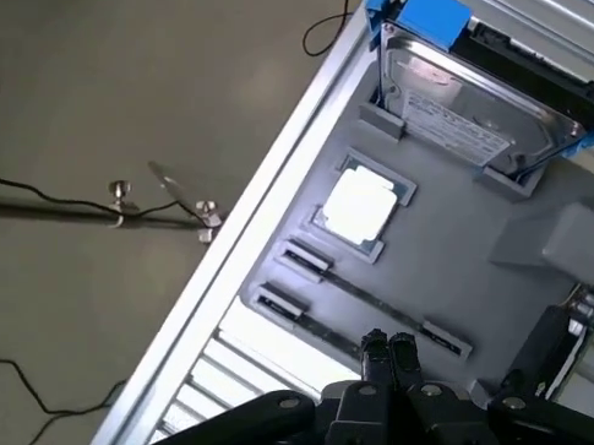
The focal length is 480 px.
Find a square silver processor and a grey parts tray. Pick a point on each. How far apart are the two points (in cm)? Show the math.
Square silver processor: at (358, 204), depth ≈ 33.4 cm
Grey parts tray: at (474, 239), depth ≈ 34.0 cm
Difference across the image ≈ 8.6 cm
Depth difference = 34.0 - 33.4 = 0.6 cm
Distance = √(difference across the image² + depth difference²) = √(8.6² + 0.6²) = 8.6 cm
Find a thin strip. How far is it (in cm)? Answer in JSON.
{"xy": [371, 298], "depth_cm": 33.7}
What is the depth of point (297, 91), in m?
1.261
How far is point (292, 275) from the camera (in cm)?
34.6
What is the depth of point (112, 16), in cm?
131.3
